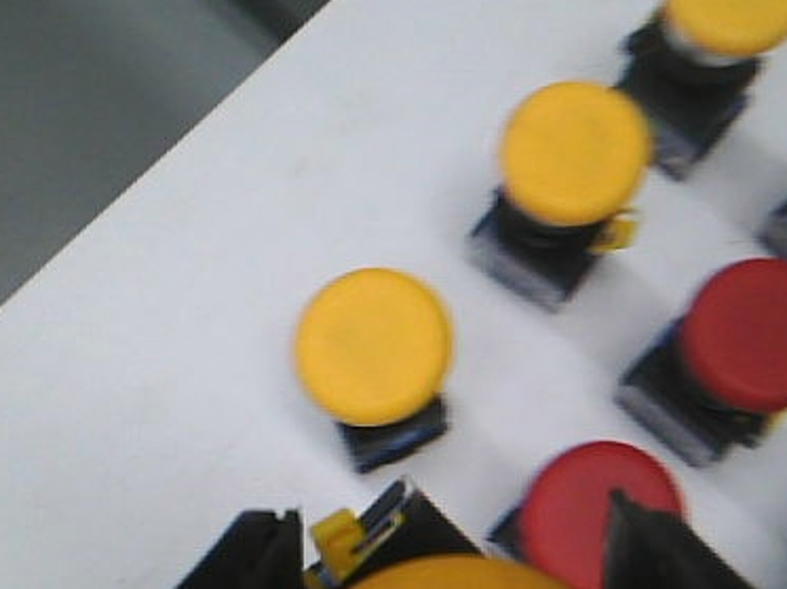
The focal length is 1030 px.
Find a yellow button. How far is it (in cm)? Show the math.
Position in the image: (374, 332)
Endpoints: (373, 269), (373, 425)
Span in the image = 425 − 269 = 156 px
Real span ≈ 3.8 cm
Distance = focal length × real span ÷ span in the image = 1030 × 3.8 ÷ 156 = 25.1 cm
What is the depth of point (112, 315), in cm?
32.1
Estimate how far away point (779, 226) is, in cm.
31.8
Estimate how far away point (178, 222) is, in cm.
32.9
